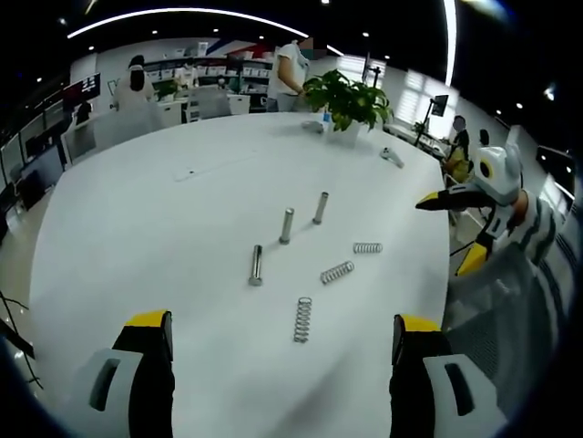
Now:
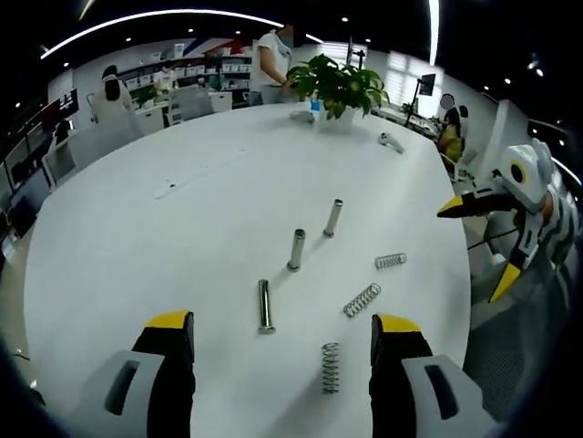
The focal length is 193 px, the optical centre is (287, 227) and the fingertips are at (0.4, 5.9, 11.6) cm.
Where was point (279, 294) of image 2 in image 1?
[270, 259]
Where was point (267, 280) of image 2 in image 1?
[261, 246]
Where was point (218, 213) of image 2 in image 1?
[228, 197]
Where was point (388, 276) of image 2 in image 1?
[363, 259]
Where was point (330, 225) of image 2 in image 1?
[318, 214]
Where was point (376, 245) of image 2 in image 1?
[356, 235]
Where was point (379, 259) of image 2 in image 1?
[357, 245]
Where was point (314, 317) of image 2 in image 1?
[295, 278]
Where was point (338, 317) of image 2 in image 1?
[315, 282]
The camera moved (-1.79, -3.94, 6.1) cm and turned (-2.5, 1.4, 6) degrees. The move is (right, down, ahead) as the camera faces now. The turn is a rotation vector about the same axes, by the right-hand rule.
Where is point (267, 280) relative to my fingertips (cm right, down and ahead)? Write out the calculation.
In image 1: (261, 246)
Lens distortion: small
Corrected for the turn = (261, 246) rotated by (2.5, -1.4, -6) degrees = (258, 240)
Disparity in y = 240 - 280 = -40 px
Pixels from centre = 240 - 227 = 13 px
Depth = (focal length * move down - pixels from centre * move ahead) / disparity = (193 * (-3.94) - 13 * 6.1) / (-40) = (-760.42 - 79.3) / (-40) = -839.72 / (-40) = 21.0 cm
Right of the camera = (x - centre x) * depth / focal length = (267 - 287) * 21.0 / 193 = -2.2 cm
Down from the camera = (y - centre y) * depth / focal length = (280 - 227) * 21.0 / 193 = 5.8 cm
Offset = (right, down, depth) - fingertips = (-2.2, 5.8, 21.0) - (0.4, 5.9, 11.6) = (-2.6, -0.1, 9.4) cm
Is that point where the fingertips would close? no
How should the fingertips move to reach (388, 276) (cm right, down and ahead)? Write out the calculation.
In image 1: (363, 259)
Lens distortion: too large to triangulate
Depth: about 22.9 cm
Right of the camera: about 13.7 cm
Down from the camera: about 6.5 cm
Offset = (right, down, depth) - fingertips = (13.7, 6.5, 22.9) - (0.4, 5.9, 11.6) = (13.3, 0.6, 11.3) cm
Is that point where the fingertips would close? no
